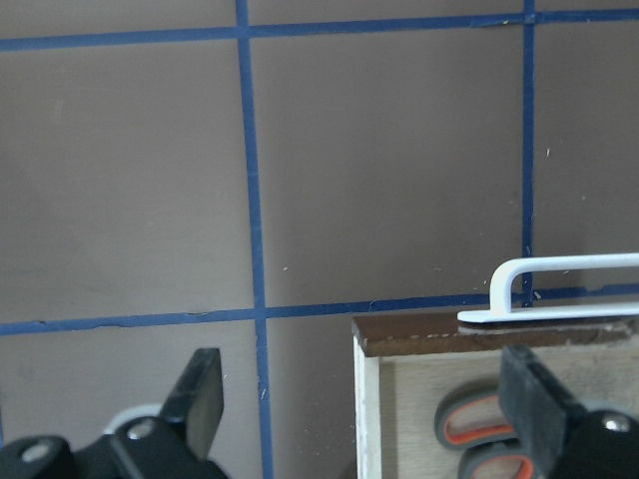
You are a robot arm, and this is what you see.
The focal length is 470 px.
Measured at the fingertips, my distance to the handle at 500,311 is 139 mm.
